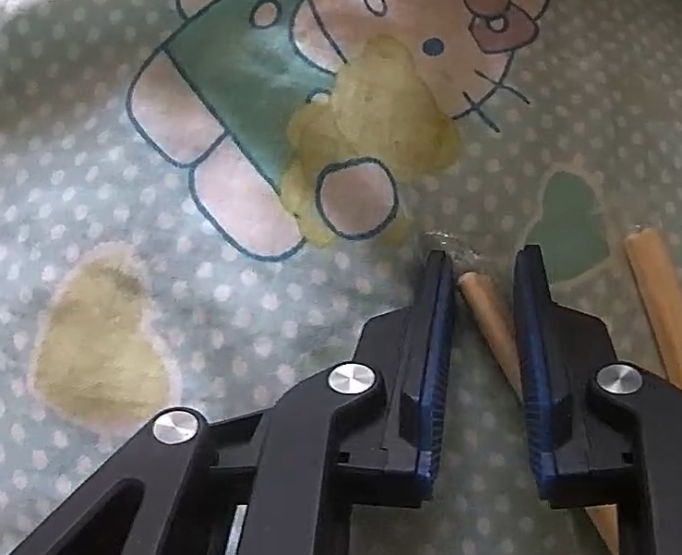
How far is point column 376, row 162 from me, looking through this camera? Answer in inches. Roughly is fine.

5

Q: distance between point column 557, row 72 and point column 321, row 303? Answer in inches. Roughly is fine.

4

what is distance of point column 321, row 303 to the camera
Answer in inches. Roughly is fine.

5

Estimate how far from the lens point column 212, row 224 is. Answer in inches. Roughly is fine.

5

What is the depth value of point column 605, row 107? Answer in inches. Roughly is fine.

5

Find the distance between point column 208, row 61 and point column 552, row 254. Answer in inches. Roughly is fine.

4

